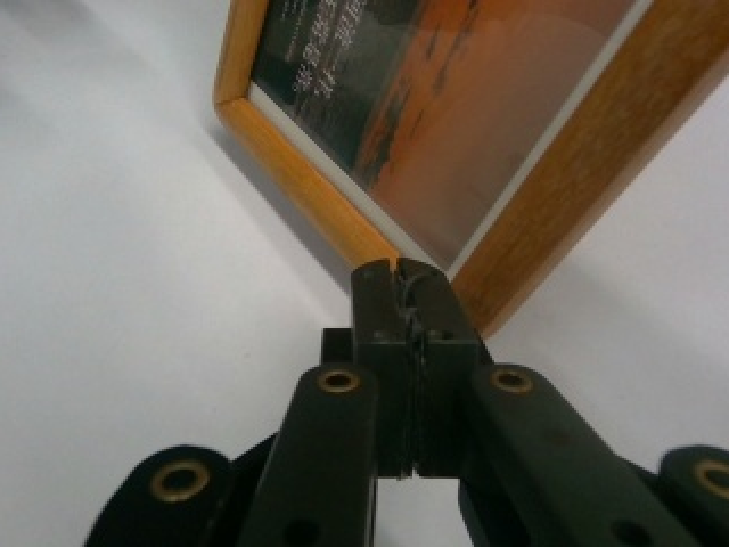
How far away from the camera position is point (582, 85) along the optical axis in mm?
89

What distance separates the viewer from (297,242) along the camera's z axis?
0.514 feet

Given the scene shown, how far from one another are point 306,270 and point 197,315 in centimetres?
3.5

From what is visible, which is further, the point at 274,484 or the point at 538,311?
the point at 538,311

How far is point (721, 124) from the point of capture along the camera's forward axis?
191 millimetres

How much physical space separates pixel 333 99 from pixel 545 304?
8.4cm

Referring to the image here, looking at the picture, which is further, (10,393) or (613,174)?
(10,393)

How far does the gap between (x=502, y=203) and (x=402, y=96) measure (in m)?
0.038

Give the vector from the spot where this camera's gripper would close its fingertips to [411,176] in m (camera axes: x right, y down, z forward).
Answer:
(0.006, -0.033, 0.011)

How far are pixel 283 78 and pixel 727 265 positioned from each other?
0.487 ft

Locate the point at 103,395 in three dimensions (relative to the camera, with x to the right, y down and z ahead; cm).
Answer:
(-7.0, 3.2, 12.9)

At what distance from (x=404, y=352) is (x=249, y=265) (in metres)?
0.088

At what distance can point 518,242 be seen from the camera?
0.339 ft

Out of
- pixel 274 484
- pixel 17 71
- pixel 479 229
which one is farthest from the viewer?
pixel 17 71

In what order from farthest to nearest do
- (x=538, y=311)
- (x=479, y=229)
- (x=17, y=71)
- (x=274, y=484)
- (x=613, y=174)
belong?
(x=17, y=71) > (x=538, y=311) > (x=479, y=229) > (x=613, y=174) > (x=274, y=484)

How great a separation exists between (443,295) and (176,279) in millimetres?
93

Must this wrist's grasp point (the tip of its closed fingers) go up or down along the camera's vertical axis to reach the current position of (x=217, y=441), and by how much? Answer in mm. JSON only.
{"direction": "down", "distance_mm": 34}

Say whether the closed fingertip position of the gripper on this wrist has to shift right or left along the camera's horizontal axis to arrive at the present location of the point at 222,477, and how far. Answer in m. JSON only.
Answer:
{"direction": "left", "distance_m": 0.022}

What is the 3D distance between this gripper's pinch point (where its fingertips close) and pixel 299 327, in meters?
0.038

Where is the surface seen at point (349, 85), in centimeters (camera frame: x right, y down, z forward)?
(-0.4, -5.0, 13.2)

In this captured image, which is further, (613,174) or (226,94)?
(226,94)

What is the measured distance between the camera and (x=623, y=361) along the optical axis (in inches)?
5.38

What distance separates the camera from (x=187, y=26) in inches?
8.23

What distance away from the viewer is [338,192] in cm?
14.2

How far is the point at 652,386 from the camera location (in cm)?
13.3

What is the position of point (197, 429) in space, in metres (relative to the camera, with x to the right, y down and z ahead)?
(-0.043, 0.040, 0.125)

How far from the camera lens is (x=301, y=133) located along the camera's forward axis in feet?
0.488
